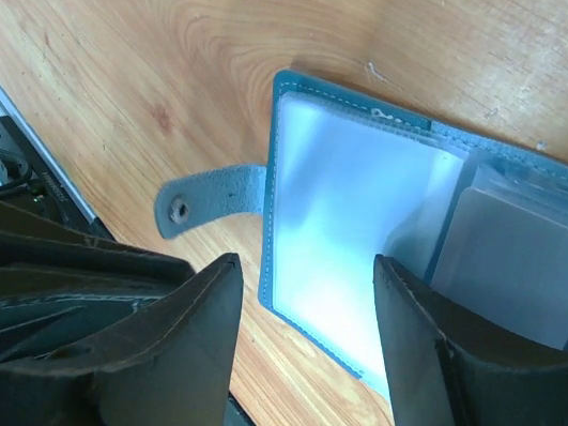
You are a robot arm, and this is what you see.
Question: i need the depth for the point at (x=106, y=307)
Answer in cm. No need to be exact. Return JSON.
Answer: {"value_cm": 15}

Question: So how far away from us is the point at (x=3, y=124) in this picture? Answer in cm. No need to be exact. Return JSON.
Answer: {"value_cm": 39}

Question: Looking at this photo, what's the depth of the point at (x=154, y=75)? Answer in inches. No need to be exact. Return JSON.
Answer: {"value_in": 9}

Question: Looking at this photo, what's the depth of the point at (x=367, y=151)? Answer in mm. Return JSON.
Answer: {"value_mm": 139}

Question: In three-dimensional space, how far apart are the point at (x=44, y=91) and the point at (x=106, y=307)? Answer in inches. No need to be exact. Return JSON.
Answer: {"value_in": 9}

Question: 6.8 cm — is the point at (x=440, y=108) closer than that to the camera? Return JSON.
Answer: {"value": false}

